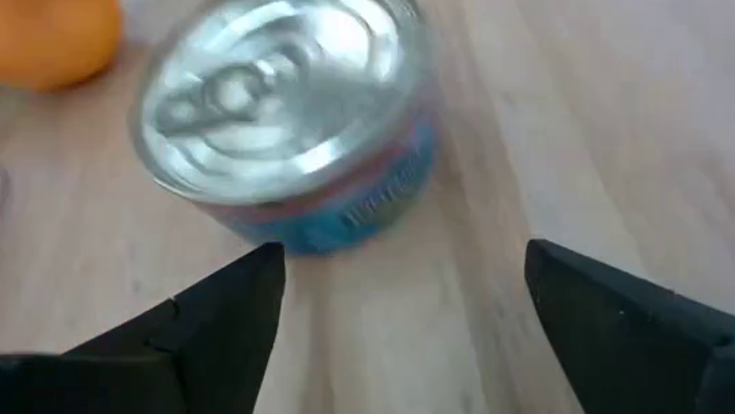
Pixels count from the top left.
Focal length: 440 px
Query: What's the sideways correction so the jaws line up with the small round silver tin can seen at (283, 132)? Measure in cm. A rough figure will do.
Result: left: 3 centimeters
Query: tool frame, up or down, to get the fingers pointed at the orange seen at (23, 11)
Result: up
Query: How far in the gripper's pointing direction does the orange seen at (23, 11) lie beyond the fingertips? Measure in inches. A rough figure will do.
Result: 3 inches
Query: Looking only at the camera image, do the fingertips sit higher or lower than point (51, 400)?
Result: higher
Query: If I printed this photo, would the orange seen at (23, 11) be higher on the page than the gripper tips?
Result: yes
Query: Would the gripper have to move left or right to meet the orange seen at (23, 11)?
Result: left
